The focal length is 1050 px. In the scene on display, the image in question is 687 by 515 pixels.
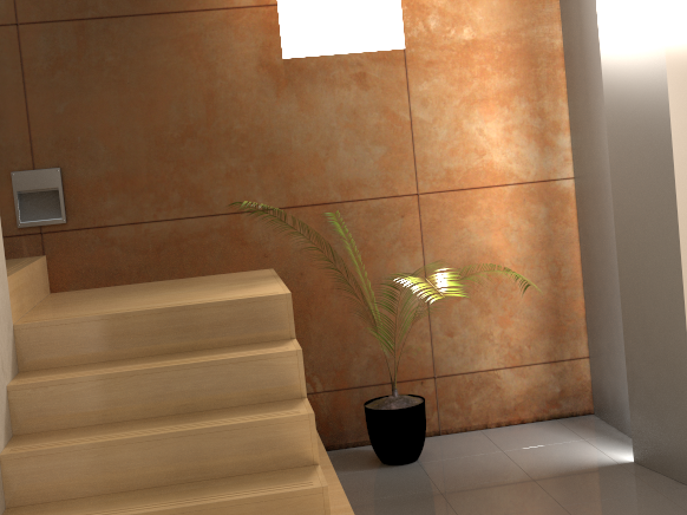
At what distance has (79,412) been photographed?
3772 millimetres

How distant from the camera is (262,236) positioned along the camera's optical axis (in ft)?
16.6

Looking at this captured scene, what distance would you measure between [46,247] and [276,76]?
4.43ft

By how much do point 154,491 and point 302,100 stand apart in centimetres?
219

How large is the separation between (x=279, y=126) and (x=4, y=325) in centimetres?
176

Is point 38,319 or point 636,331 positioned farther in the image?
point 636,331

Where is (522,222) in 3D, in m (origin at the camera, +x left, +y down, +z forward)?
(-0.90, -0.18, 5.23)

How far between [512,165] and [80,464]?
265 centimetres

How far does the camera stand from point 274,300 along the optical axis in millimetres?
4086

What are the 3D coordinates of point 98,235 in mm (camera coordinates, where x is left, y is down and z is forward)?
(1153, -104, 4952)

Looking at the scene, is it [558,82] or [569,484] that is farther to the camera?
[558,82]

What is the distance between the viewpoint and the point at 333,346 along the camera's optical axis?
203 inches

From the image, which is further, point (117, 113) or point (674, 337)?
point (117, 113)

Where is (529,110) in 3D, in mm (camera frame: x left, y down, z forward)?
(-928, -734, 5187)

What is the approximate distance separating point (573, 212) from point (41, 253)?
2.60 meters

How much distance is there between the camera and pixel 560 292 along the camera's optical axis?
5.29m

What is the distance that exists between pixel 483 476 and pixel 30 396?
195cm

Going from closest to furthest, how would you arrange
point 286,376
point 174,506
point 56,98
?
point 174,506 → point 286,376 → point 56,98

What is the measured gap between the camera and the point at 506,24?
16.8ft

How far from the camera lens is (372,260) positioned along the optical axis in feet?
16.9

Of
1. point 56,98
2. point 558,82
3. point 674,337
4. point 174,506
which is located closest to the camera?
point 174,506

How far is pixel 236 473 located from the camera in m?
3.61

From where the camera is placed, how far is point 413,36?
5078 mm
